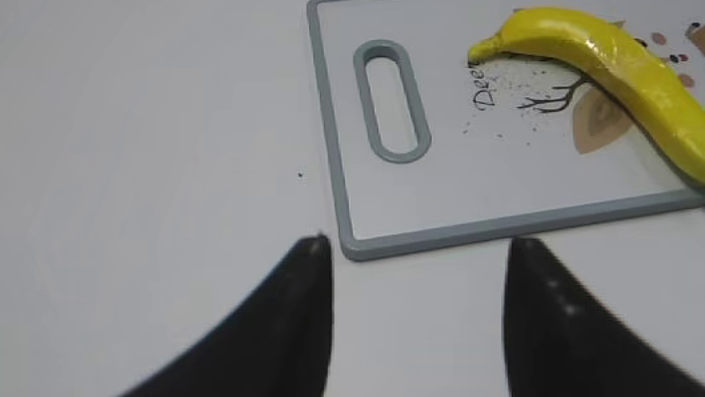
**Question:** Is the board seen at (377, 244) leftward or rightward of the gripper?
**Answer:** left

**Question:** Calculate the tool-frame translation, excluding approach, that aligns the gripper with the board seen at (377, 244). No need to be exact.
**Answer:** Move 0.02 metres left and 0.13 metres down.

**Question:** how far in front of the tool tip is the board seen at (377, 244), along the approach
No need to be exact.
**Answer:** The board seen at (377, 244): 0.22 metres.

